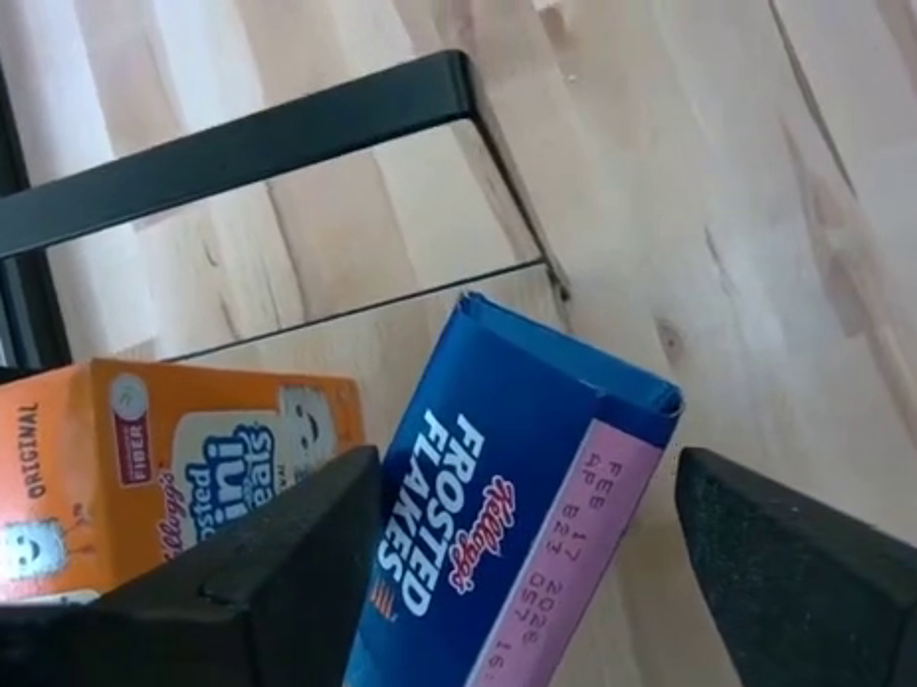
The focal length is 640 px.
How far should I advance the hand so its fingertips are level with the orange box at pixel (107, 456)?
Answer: About 1.3 cm.
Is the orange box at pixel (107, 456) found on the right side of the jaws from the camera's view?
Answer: No.
